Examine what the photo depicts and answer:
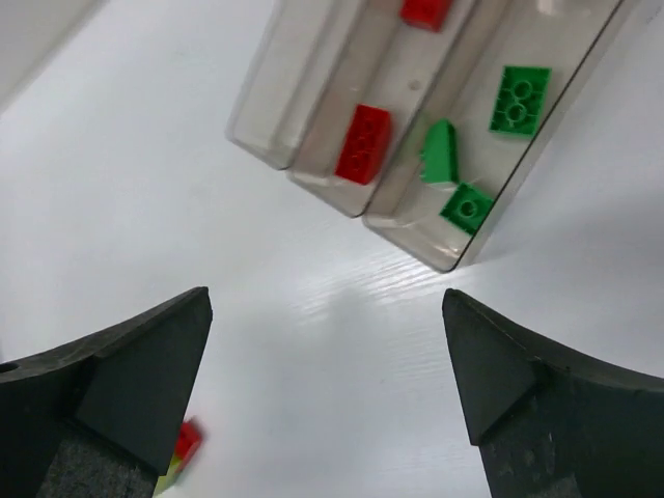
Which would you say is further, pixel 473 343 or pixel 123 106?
pixel 123 106

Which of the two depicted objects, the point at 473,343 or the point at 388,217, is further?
the point at 388,217

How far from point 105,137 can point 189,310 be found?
0.528 m

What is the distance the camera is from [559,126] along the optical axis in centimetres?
29.4

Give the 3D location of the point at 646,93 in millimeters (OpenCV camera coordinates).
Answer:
(204, -102, 269)

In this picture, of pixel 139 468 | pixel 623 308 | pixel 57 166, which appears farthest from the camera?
pixel 57 166

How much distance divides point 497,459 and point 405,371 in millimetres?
263

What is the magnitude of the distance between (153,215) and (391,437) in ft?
1.234

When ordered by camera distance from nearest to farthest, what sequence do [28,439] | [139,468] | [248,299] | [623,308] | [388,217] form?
[28,439] → [139,468] → [623,308] → [388,217] → [248,299]

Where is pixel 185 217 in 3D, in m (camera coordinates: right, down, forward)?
(-0.183, -0.034, 0.477)

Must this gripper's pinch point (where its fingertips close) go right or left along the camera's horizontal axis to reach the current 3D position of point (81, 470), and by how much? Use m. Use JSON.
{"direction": "left", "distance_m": 0.045}

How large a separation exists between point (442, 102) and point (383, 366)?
0.740 feet

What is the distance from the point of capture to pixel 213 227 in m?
0.456

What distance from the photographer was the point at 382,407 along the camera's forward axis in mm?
363

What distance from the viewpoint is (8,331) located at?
0.683 meters

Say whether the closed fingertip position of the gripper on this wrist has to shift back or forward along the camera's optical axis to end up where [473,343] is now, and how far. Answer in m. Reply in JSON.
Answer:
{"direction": "back", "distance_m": 0.035}

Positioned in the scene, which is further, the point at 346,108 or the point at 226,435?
the point at 226,435

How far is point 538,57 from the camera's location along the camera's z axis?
29.9cm

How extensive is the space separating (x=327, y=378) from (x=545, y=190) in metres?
0.251

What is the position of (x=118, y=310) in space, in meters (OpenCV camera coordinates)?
(-0.297, 0.086, 0.539)

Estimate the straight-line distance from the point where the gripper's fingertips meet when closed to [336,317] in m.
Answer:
0.239

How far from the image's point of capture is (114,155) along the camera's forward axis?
53.9 cm

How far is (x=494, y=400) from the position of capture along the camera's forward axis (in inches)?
3.88

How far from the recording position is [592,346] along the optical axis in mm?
286

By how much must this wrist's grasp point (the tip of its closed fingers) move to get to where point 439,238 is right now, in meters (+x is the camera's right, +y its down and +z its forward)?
(0.087, -0.026, 0.187)

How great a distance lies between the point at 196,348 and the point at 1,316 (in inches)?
30.71

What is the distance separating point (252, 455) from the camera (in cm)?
43.4
